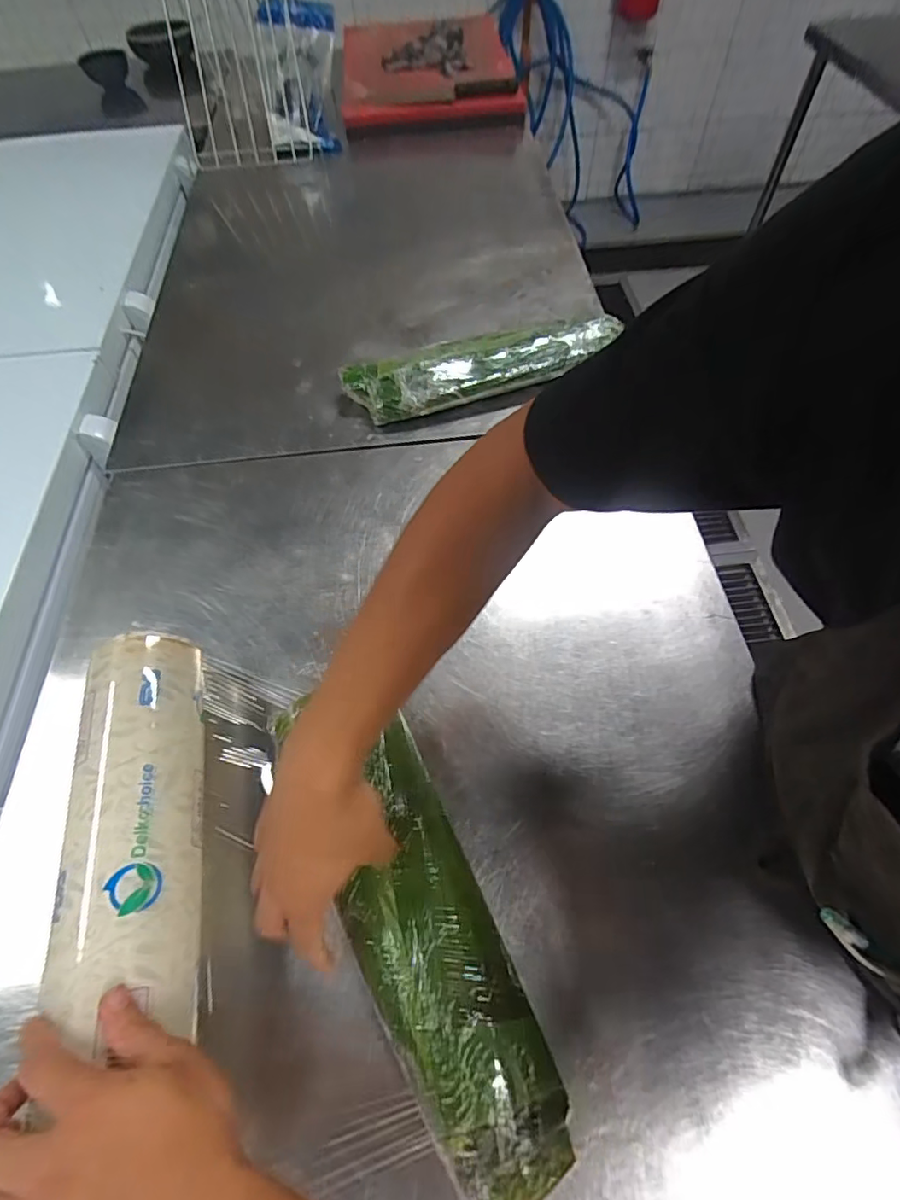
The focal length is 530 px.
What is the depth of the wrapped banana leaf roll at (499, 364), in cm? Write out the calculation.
Endpoints: (346, 396), (622, 330)
True span ~ 37.7 cm
Span in the image = sqrt((622 - 346)**2 + (396 - 330)**2) = 284 px
Distance from the camera = focal length * true span / span in the image = 530 * 37.7 / 284 = 70.4 cm
